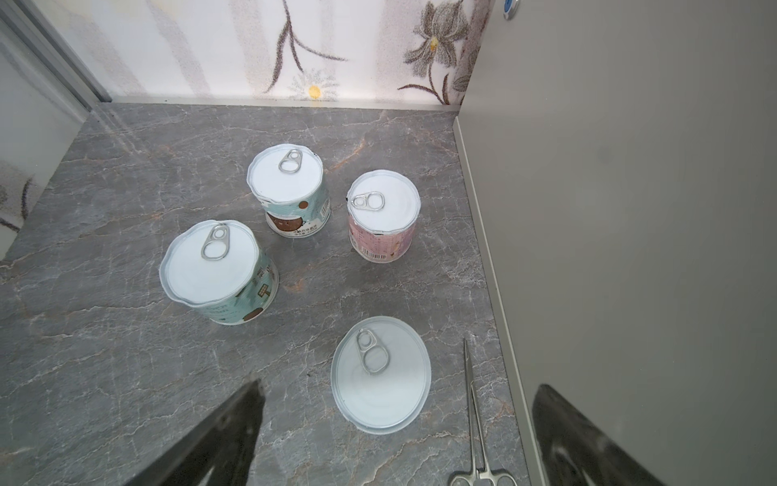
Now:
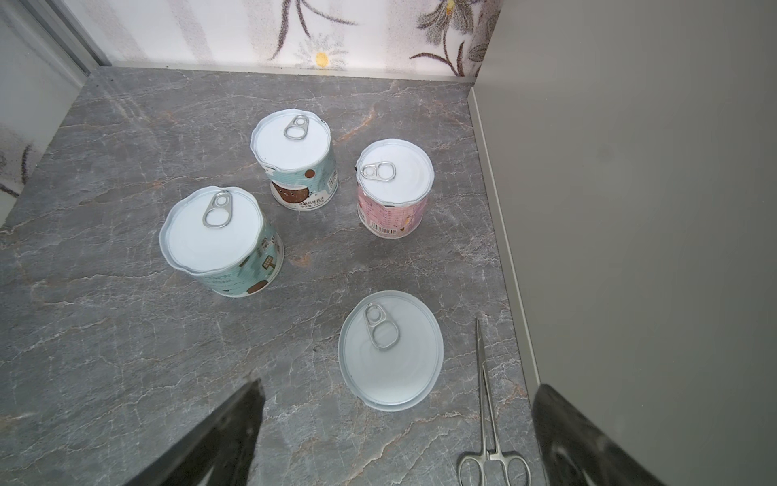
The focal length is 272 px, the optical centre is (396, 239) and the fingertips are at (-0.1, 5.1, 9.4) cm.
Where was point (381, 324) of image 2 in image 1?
[372, 349]
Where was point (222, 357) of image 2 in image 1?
[218, 385]
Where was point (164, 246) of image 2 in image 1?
[163, 278]
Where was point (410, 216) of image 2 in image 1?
[399, 242]
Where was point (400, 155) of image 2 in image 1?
[388, 185]
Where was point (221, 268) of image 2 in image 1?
[219, 299]
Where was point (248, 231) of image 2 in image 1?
[244, 262]
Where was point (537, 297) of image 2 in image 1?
[520, 317]
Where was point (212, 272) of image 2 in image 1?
[210, 303]
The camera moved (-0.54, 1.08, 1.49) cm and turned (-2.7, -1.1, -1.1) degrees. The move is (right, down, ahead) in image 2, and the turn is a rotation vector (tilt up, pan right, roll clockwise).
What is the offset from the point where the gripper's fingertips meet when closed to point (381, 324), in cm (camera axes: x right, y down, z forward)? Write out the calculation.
Same point in image 1: (372, 349)
Lens distortion: small, but non-square pixels can throw off triangulation
Depth ≈ 19.9 cm
Right of the camera ≈ -1.1 cm
Down from the camera ≈ 5.8 cm
From the fingertips = (right, down, depth) - fingertips = (-1.1, 5.8, 19.9) - (-0.1, 5.1, 9.4) = (-1.0, 0.7, 10.5) cm
If I closed now, would that point be between the fingertips? no
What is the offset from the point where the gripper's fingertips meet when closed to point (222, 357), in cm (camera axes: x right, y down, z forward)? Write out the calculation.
Same point in image 1: (218, 385)
Lens distortion: small
Without the rotation = (218, 385) rotated by (2.7, 1.1, 1.1) degrees = (227, 364)
Parallax in y = 364 - 357 = 7 px, too small to triangulate
Depth ≈ 23.2 cm
Right of the camera ≈ -15.0 cm
Down from the camera ≈ 9.5 cm
From the fingertips = (right, down, depth) - fingertips = (-15.0, 9.5, 23.2) - (-0.1, 5.1, 9.4) = (-14.9, 4.4, 13.8) cm
If I closed now, would that point be between the fingertips? no
